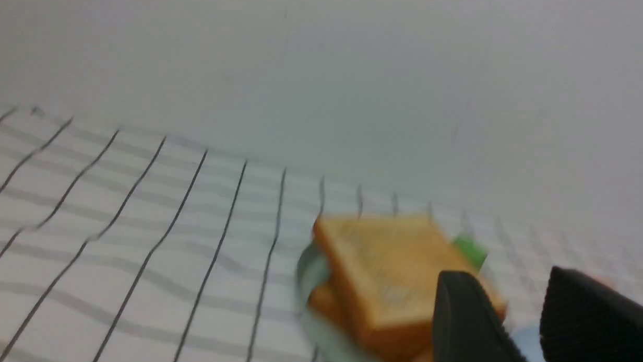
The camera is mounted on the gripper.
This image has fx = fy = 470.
Query: Which sits closer to the camera, the spot at column 48, row 192 or the spot at column 421, row 86, in this frame?
Result: spot at column 48, row 192
Query: I'm trying to figure out if the spot at column 151, row 298 or the spot at column 14, row 152 is closer to the camera. Which?
Result: spot at column 151, row 298
Query: How far away from the viewer does the spot at column 415, row 58 sit in mm?
Result: 536
Query: What is the distance between the camera and the spot at column 284, row 229 in mm?
Result: 510
Query: Depth to the spot at column 585, row 166, please. (Unit: mm)
Result: 620
